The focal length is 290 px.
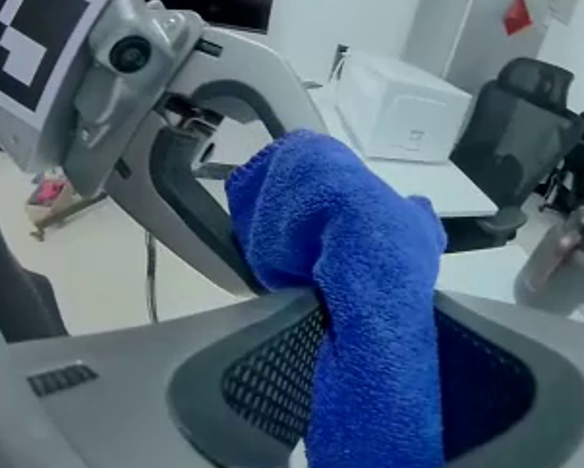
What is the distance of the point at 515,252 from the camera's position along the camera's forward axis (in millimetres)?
569

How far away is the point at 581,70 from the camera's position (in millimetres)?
1261

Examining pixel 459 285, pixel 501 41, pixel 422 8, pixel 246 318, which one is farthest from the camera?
pixel 422 8

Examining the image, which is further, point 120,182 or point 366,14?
point 366,14

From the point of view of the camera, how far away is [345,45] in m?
1.326

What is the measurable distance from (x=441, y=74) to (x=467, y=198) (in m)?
0.685

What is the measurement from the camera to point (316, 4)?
118.7 centimetres

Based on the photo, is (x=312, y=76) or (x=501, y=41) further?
(x=312, y=76)

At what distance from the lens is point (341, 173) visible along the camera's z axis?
0.105 metres

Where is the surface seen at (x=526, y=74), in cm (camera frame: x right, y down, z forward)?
(90.1, -58.9, 76.5)

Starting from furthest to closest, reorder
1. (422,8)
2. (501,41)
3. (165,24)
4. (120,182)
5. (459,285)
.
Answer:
(422,8), (501,41), (459,285), (120,182), (165,24)

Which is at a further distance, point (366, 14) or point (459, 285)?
point (366, 14)

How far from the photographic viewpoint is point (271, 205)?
0.383 ft

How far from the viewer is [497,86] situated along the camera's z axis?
908 mm

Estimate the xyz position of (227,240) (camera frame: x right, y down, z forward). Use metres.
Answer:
(-0.032, 0.004, 0.155)

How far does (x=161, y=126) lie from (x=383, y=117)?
0.680 metres

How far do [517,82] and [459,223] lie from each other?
0.695 m

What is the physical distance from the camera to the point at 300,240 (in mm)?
111

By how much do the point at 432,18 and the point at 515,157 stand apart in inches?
32.63

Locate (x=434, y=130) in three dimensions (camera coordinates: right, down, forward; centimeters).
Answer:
(40.5, -28.9, 73.5)

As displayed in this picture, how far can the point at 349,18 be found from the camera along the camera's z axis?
1.228 m

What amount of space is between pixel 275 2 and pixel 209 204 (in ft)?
4.908

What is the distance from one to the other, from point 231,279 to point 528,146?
1156 millimetres
